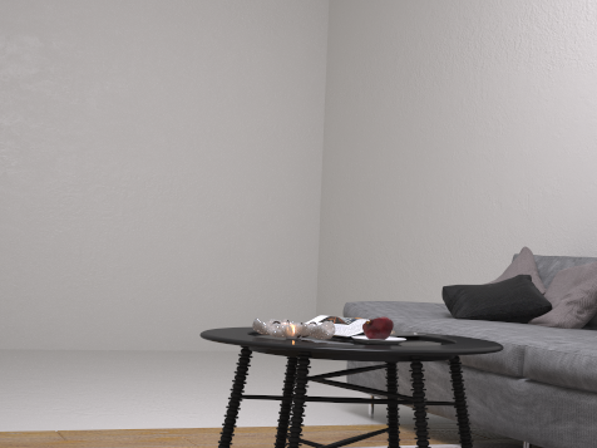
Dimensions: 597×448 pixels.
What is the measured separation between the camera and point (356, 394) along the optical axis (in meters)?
5.85

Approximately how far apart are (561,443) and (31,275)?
5110 millimetres

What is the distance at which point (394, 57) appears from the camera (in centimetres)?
749

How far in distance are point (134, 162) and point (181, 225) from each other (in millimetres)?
571

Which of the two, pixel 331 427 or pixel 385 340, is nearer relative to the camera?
pixel 385 340

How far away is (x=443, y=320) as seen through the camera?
4538mm

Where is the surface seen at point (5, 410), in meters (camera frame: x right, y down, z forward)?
(-1.24, 0.79, 4.78)

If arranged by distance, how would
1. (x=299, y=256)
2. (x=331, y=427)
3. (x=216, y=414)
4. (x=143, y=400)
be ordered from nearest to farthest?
(x=331, y=427), (x=216, y=414), (x=143, y=400), (x=299, y=256)

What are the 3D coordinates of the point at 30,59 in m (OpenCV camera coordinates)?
(-1.88, -1.16, 7.84)

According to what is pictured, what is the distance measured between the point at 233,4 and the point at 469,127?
8.72ft

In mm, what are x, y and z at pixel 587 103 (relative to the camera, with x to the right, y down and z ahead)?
(1414, -589, 5384)

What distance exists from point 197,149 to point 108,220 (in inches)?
33.1

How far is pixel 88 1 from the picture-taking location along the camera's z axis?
7993 millimetres

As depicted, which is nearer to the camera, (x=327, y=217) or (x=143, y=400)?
(x=143, y=400)

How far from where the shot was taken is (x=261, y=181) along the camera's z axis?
8434 millimetres

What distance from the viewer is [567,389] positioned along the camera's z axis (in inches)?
137

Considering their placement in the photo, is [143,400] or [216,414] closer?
[216,414]

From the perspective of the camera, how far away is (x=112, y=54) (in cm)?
805

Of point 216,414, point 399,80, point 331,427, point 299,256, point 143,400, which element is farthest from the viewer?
point 299,256

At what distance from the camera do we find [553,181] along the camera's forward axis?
5628 millimetres

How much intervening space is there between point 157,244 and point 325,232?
128cm

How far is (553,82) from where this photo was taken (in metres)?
5.67

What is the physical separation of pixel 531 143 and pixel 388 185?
176 centimetres
